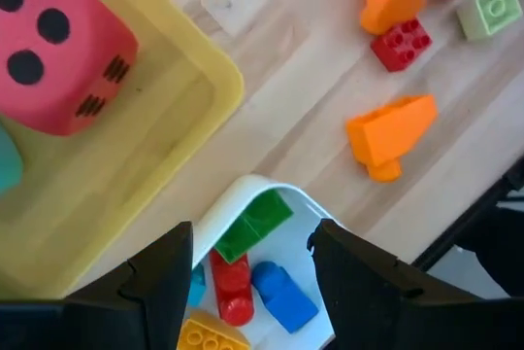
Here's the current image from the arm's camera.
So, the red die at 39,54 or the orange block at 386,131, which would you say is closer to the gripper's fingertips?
the red die
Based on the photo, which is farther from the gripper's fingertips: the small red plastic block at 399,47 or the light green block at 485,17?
the light green block
